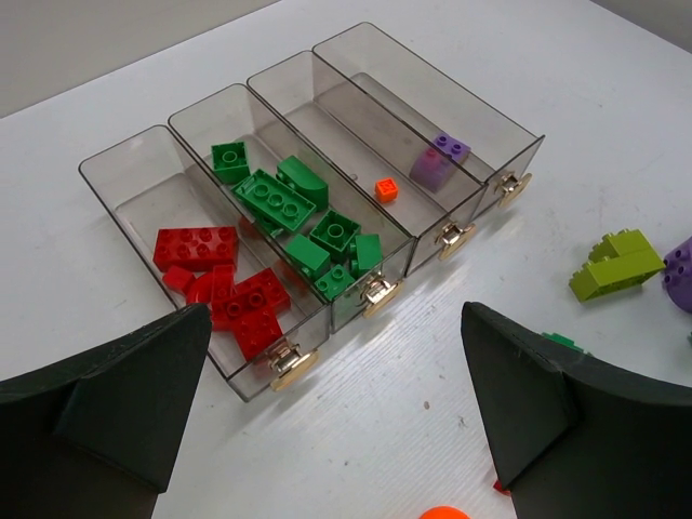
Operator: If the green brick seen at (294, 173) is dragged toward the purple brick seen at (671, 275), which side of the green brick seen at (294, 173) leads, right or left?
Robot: right
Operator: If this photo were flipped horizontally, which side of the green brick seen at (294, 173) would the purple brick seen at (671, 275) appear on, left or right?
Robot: left
